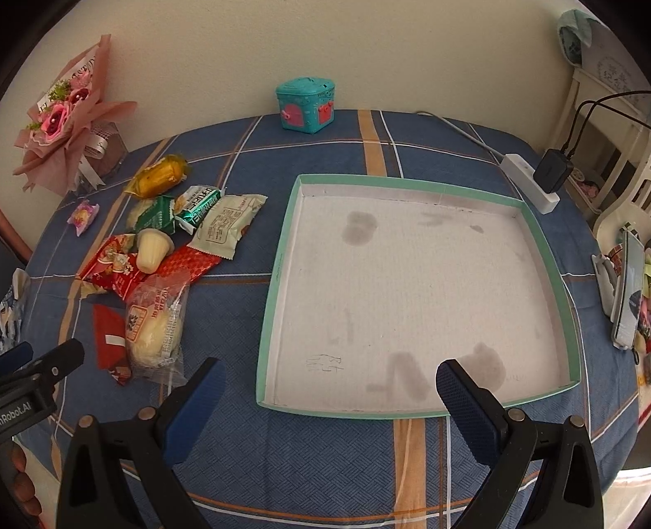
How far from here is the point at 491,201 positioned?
0.26m

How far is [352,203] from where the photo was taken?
0.28 meters

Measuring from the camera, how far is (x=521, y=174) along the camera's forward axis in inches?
11.51

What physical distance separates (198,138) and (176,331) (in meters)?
0.41

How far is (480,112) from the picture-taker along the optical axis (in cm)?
40.3

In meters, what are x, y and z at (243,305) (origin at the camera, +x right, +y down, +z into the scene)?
(-0.073, 0.036, 0.216)

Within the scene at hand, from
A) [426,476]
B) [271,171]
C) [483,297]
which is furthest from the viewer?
[271,171]

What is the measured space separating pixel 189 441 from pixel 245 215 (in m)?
0.23

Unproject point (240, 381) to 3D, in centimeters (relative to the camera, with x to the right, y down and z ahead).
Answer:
(-6.9, 9.2, 17.9)

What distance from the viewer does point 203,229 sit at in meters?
0.25

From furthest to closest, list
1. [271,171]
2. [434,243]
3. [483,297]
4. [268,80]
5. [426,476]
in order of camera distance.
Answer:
[268,80]
[271,171]
[434,243]
[483,297]
[426,476]

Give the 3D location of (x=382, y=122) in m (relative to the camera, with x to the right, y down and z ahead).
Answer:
(0.100, -0.257, 0.396)

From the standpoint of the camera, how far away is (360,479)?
0.13 meters

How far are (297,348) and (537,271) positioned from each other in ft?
0.91

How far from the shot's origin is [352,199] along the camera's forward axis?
0.28 metres

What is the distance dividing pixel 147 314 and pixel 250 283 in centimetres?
10.0

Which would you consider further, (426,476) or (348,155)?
(348,155)

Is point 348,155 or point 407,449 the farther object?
point 348,155

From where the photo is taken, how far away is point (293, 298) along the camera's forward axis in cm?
21.6

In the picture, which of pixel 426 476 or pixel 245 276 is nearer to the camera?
pixel 426 476

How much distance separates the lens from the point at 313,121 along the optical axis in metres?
0.36

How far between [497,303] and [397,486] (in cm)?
18.7

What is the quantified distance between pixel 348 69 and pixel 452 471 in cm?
58.3
